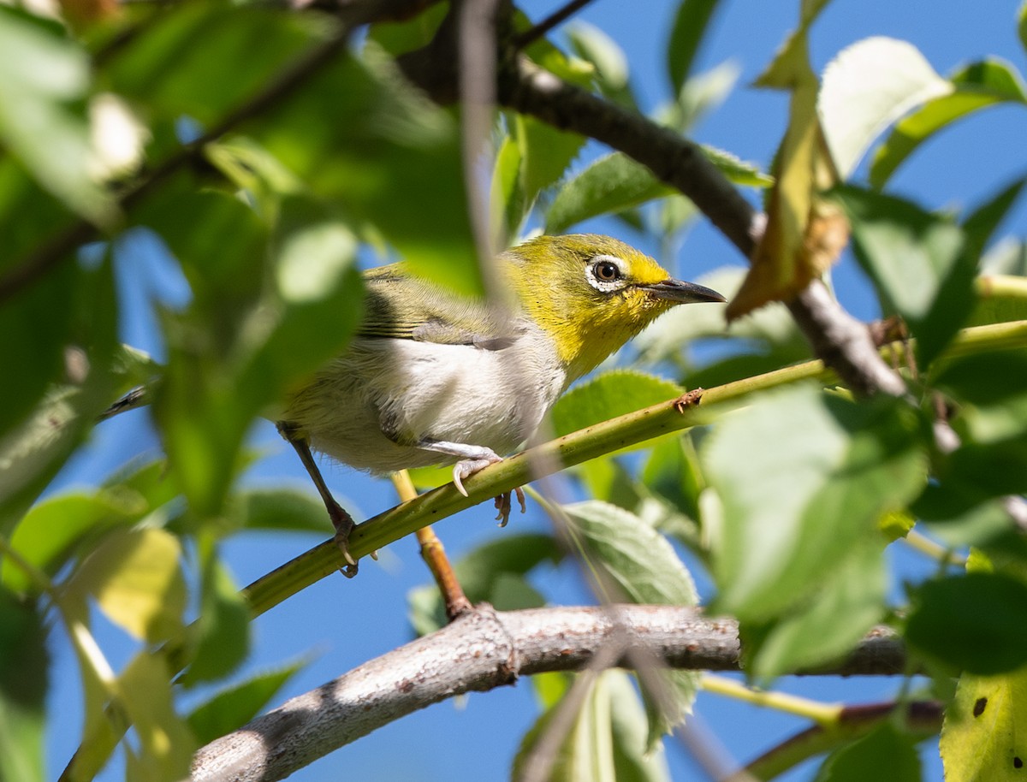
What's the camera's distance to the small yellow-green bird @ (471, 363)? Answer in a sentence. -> The depth of the small yellow-green bird @ (471, 363) is 33.0 cm.
